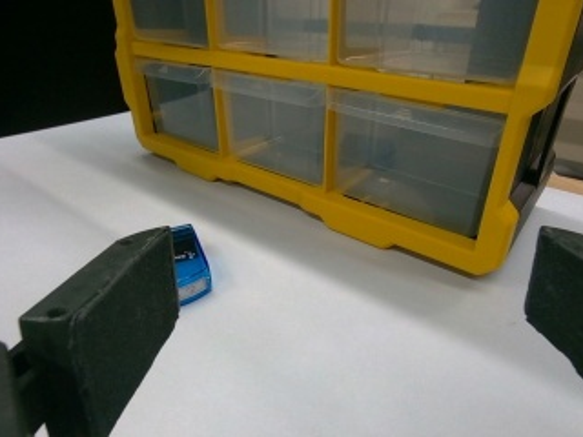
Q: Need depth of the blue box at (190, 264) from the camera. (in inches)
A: 9.7 in
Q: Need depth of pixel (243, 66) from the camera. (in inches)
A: 12.3 in
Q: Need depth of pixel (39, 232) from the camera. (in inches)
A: 12.4 in
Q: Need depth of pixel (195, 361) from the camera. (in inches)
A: 8.0 in
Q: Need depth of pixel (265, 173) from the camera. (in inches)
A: 13.7 in
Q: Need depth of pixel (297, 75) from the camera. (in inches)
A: 11.0 in
